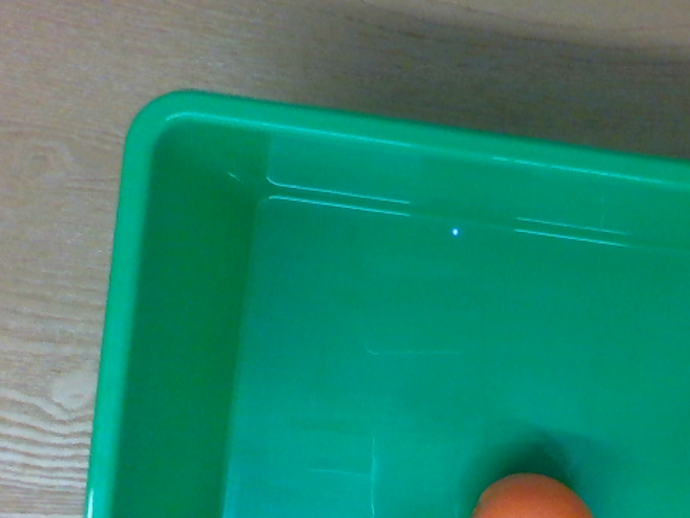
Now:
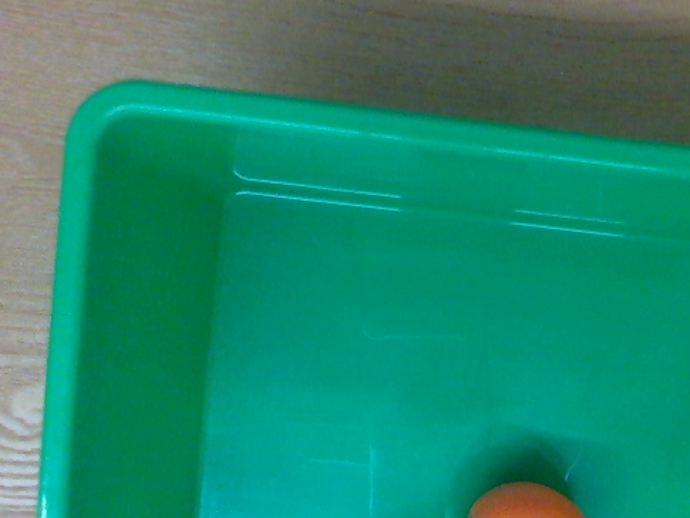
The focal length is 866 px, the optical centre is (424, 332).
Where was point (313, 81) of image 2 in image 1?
[342, 95]
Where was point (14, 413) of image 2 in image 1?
[54, 398]
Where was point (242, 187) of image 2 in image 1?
[273, 192]
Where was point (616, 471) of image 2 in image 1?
[616, 467]
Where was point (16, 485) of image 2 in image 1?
[53, 467]
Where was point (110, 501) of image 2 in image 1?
[148, 477]
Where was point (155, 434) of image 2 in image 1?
[189, 418]
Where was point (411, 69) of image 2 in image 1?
[433, 86]
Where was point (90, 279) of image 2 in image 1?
[141, 270]
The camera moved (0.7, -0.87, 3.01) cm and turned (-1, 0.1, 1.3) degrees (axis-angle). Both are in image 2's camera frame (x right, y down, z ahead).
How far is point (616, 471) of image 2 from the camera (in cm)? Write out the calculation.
Match in image 1: (616, 467)
Lens distortion: small
Without the rotation = (616, 467) rotated by (1, -0.1, -1.3) degrees = (617, 447)
Disparity in y = 447 - 471 = -24 px
Pixels from centre = 447 - 332 = 115 px
Depth = (focal length · move down - pixels from centre · move ahead) / disparity = (866 · (-0.87) - 115 · 3.01) / (-24) = (-753.42 - 346.15) / (-24) = -1099.57 / (-24) = 45.8 cm
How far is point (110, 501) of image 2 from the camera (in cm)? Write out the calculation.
Match in image 1: (148, 477)
Lens distortion: small
Without the rotation = (148, 477) rotated by (1, -0.1, -1.3) degrees = (150, 468)
Disparity in x = 150 - 110 = 40 px
Pixels from centre = 150 - 424 = -274 px
Depth = (focal length · move right - pixels from centre · move ahead) / disparity = (866 · 0.7 - (-274) · 3.01) / 40 = (606.2 - (-824.74)) / 40 = 1430.94 / 40 = 35.8 cm
